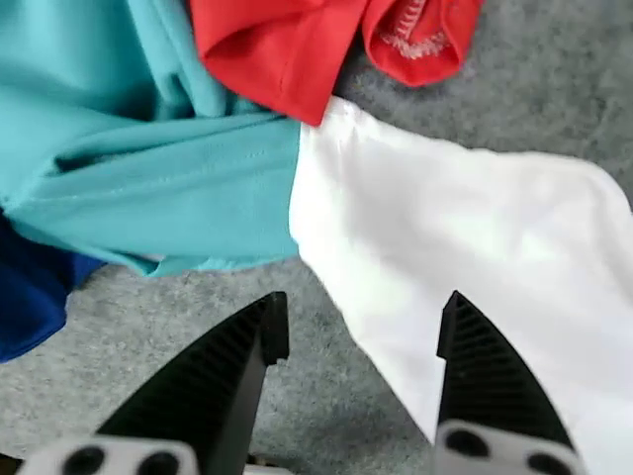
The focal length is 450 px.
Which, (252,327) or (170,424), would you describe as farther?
(252,327)

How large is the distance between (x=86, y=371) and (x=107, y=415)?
0.036m

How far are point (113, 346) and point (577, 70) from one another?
23.8 centimetres

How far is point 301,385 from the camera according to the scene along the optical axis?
0.243 metres

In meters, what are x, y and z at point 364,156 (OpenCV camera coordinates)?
(0.023, -0.029, 0.173)

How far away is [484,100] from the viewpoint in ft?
0.545

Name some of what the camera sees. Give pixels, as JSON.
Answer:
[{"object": "blue shirt", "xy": [31, 297]}, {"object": "teal shirt", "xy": [130, 167]}, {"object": "red shirt", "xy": [286, 48]}]

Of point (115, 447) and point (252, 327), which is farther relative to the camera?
point (252, 327)

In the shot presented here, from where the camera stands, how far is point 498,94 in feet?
0.542

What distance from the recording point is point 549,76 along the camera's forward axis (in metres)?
0.162

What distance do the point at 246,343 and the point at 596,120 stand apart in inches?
6.12

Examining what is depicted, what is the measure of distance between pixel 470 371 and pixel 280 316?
0.053m

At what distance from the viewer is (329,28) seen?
141mm

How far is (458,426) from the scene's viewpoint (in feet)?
0.251

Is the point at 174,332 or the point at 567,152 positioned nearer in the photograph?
the point at 567,152

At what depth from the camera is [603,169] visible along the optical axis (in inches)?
7.09

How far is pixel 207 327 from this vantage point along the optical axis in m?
0.223

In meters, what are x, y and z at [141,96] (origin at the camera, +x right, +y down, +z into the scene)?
(-0.057, -0.048, 0.159)
